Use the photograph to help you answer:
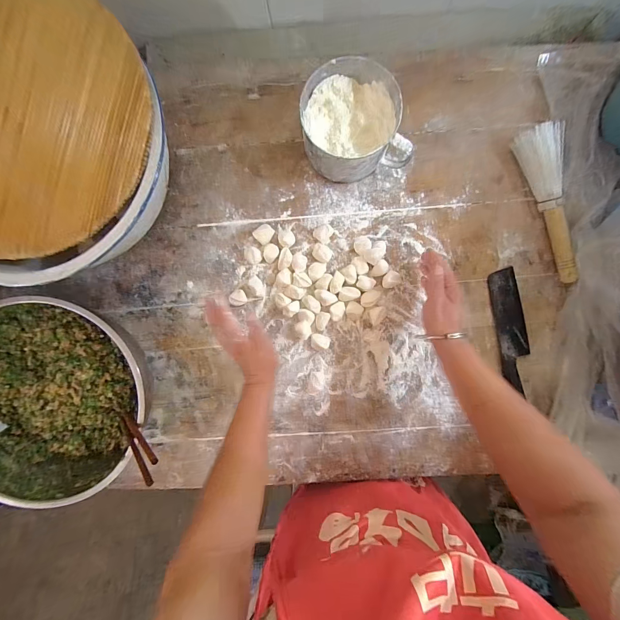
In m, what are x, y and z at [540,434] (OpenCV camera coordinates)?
(0.250, 0.135, 0.315)

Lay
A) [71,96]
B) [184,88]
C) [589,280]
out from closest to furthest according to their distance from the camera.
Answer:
1. [71,96]
2. [589,280]
3. [184,88]

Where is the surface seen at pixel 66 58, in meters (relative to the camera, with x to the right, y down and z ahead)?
(-0.310, -0.321, 0.370)

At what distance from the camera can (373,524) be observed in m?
0.409

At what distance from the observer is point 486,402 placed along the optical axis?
359 mm

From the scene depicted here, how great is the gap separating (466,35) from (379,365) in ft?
1.937

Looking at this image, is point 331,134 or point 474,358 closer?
point 474,358

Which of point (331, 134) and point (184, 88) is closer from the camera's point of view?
point (331, 134)

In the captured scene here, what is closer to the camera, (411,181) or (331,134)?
(331,134)

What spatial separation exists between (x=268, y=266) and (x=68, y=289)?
1.164 feet

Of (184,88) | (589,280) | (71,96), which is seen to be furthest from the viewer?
(184,88)

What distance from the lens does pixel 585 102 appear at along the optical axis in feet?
1.561

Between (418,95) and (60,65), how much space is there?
1.710ft

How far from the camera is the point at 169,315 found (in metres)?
0.524

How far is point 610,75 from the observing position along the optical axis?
0.461 meters

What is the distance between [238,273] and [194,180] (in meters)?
0.182

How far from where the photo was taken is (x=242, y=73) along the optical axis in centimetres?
50.0

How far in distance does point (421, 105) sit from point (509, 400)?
48.3 centimetres

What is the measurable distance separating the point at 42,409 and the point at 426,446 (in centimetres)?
64.8

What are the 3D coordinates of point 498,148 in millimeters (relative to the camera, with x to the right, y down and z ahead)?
(325, -278, 501)

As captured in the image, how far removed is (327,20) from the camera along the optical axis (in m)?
0.533

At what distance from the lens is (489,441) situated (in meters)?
0.354

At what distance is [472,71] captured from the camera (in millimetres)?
485
